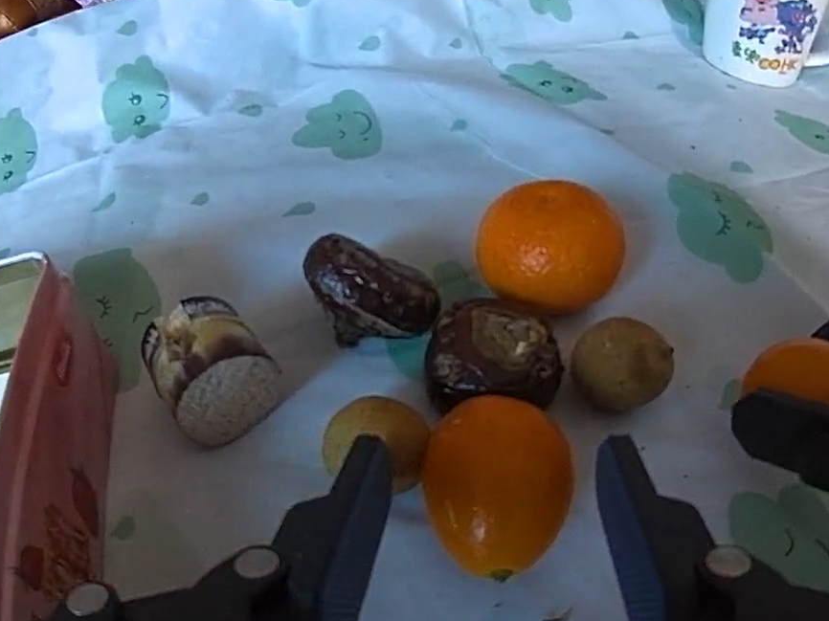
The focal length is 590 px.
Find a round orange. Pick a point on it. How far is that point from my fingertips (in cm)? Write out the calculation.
Where the fingertips would meet: at (490, 457), depth ≈ 13.1 cm
Round orange: at (549, 246), depth ≈ 17.4 cm
Ahead = object depth - fingertip depth = 17.4 - 13.1 = 4.3 cm
Right of the fingertips ≈ 1.8 cm
Down from the fingertips ≈ -5.2 cm
Distance = √(ahead² + right² + down²) = √(4.3² + 1.8² + (-5.2)²) = 7.0 cm
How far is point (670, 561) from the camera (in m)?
0.078
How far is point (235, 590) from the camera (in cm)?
6.7
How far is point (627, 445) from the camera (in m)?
0.110
